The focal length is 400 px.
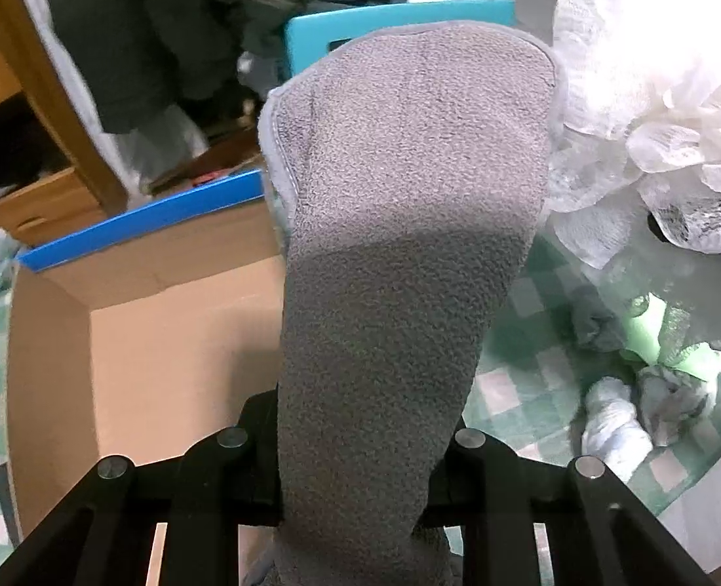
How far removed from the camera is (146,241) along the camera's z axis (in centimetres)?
27.0

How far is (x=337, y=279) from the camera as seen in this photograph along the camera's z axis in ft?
0.231

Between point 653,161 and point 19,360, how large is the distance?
369 mm

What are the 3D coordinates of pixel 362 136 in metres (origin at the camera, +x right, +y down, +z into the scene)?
(0.000, -0.029, 0.071)

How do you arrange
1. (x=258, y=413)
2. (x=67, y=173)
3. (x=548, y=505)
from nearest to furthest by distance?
(x=548, y=505)
(x=258, y=413)
(x=67, y=173)

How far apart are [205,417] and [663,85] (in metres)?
0.342

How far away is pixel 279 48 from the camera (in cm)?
42.3

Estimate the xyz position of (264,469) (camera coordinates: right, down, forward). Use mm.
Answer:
(-19, 37, 75)

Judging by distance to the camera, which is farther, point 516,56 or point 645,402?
point 645,402

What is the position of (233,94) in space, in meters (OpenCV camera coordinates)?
(-0.270, -0.416, 0.745)

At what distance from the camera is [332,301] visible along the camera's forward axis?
7.1 cm

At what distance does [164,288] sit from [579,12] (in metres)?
0.359

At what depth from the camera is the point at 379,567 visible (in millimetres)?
69

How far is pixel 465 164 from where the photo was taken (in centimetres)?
6.7

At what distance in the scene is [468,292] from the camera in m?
0.068

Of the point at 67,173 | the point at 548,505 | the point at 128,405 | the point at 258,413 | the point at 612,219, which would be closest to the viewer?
the point at 548,505

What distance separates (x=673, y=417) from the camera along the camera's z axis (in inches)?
9.68

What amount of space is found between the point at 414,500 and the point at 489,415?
0.808ft

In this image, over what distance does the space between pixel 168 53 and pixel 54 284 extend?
1.160 feet

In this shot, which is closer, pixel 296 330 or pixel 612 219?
pixel 296 330

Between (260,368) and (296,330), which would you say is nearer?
(296,330)

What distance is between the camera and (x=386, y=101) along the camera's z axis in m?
0.071

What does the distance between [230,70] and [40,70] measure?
14.29 inches
